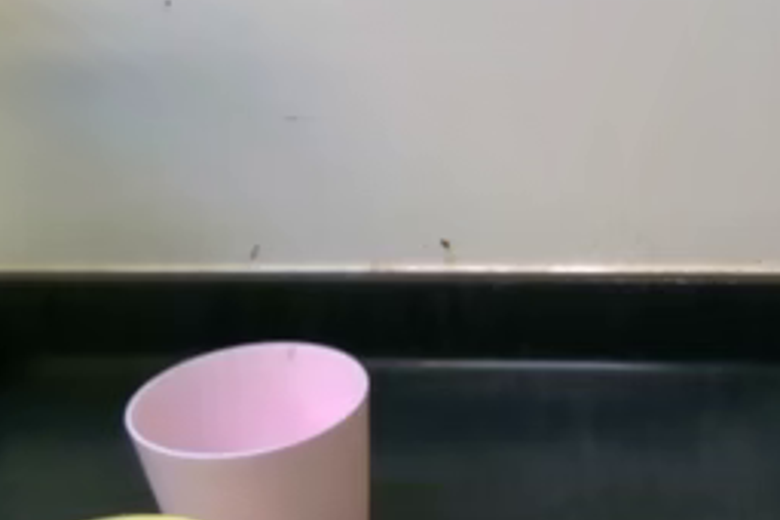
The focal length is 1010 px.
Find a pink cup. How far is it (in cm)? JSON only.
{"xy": [252, 414], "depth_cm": 35.1}
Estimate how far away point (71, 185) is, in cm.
50.2
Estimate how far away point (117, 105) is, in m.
0.482
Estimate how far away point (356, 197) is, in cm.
49.2
